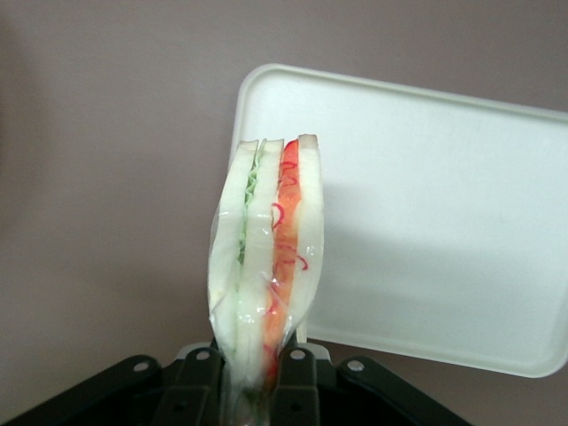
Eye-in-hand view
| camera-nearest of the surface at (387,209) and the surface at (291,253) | The surface at (291,253) |
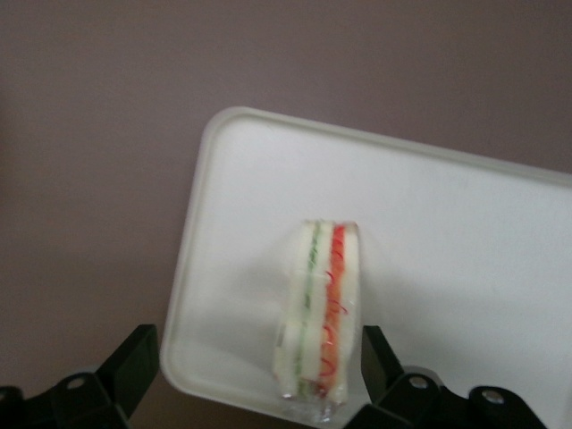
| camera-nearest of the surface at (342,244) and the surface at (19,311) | The surface at (342,244) |
